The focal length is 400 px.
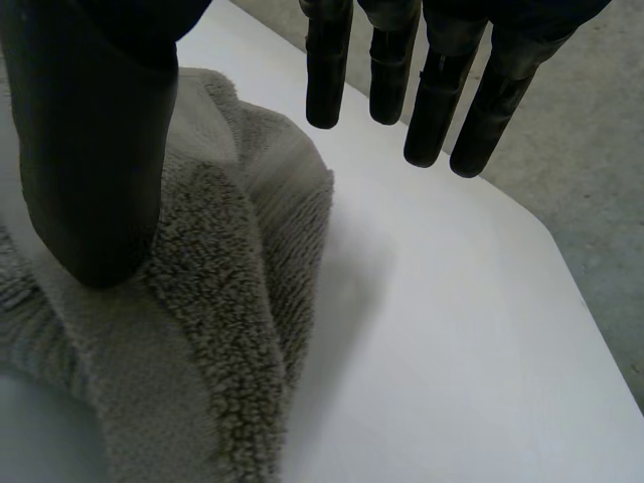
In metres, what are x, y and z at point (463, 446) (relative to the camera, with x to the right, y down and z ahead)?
(0.064, 0.092, 0.173)

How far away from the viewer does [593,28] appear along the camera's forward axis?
50.4 cm

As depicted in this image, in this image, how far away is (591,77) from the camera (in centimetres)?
52.6

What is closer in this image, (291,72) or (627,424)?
(627,424)

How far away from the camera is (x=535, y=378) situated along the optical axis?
0.24 metres

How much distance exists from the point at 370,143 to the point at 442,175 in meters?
0.11

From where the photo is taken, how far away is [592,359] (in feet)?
1.05

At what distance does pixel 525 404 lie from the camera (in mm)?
221

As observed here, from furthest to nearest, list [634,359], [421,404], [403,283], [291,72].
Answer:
[634,359], [291,72], [403,283], [421,404]

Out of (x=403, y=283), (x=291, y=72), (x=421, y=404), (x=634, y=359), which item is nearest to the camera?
(x=421, y=404)

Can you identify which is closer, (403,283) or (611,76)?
(403,283)

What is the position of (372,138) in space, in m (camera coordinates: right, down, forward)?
(0.064, -0.117, 0.466)

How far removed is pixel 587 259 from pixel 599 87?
263mm

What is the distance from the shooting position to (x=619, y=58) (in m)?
0.51

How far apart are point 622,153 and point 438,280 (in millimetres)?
471

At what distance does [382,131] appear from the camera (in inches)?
20.16

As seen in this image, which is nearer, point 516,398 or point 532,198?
point 516,398

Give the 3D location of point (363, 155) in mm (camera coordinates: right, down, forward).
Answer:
(46, -84, 401)

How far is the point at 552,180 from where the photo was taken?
23.40 inches

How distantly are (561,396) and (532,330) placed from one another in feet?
0.18

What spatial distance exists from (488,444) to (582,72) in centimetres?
54.3

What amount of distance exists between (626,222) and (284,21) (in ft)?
1.98

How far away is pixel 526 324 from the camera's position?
295 mm
